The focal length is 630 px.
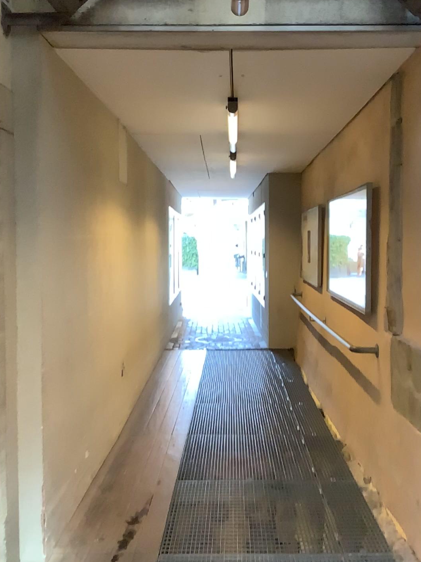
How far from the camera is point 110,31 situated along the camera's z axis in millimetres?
3016

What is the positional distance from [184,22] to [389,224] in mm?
1852

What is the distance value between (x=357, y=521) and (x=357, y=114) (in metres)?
2.82

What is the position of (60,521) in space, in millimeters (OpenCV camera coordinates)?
(-798, 1279, 3453)

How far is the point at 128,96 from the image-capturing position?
428cm

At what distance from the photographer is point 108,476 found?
14.1ft

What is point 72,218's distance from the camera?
3.68 metres

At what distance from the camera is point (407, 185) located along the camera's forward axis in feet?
12.0

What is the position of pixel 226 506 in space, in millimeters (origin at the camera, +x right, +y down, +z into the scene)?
(99, 1349, 3838)

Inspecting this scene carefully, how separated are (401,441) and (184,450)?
1.86 metres

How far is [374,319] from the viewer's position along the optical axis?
4242 millimetres

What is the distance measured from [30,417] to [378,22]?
8.30 feet

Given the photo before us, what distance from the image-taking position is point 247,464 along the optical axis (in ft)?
14.8

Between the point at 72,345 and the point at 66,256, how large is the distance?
0.52 m

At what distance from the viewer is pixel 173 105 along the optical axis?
14.9 ft

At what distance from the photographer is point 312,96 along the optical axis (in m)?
4.24

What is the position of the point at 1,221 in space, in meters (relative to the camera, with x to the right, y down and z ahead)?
(-0.96, -0.27, 2.95)

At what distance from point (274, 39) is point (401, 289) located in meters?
1.64
